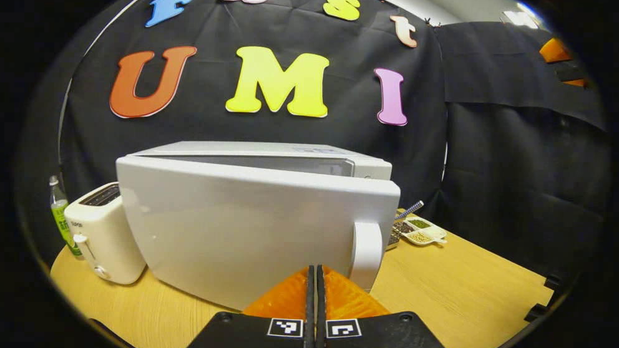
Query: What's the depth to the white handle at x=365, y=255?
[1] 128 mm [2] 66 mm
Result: [1] 128 mm
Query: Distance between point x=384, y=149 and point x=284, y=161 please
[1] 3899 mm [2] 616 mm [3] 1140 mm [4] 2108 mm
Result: [2] 616 mm
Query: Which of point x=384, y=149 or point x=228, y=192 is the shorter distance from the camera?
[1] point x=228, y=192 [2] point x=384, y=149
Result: [1] point x=228, y=192
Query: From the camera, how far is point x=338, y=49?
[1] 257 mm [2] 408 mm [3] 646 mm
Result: [3] 646 mm
